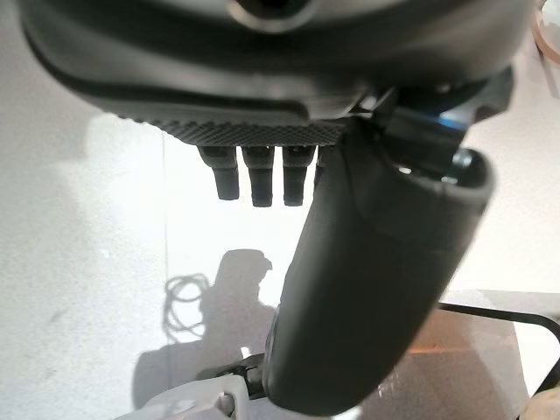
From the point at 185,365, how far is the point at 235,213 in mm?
294

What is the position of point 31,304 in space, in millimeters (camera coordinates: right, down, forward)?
(-423, 163, 473)

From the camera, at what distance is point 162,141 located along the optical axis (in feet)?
2.110

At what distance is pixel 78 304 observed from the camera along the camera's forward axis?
0.486m

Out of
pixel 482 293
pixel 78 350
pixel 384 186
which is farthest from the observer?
pixel 482 293

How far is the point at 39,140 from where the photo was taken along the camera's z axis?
0.582 m

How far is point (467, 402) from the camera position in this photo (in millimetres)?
545

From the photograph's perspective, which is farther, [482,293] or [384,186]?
[482,293]

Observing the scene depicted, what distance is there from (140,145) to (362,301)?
67.3cm

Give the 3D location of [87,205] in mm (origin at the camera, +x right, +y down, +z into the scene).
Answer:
(-383, -3, 548)

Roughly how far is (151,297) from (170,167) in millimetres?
272

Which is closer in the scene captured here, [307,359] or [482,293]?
[307,359]

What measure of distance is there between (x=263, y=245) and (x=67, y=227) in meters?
0.366

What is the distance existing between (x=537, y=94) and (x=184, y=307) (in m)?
1.248

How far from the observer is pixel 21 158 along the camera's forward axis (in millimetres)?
558

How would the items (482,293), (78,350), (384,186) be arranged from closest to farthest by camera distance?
(384,186), (78,350), (482,293)

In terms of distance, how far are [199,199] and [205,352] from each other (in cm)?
29.5

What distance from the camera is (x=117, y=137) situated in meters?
0.623

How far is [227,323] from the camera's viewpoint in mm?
533

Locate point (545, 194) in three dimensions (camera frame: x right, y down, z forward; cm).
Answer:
(71.7, -3.4, 78.6)

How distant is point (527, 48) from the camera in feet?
3.413

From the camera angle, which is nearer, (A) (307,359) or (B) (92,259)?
(A) (307,359)

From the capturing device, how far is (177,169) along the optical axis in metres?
0.625
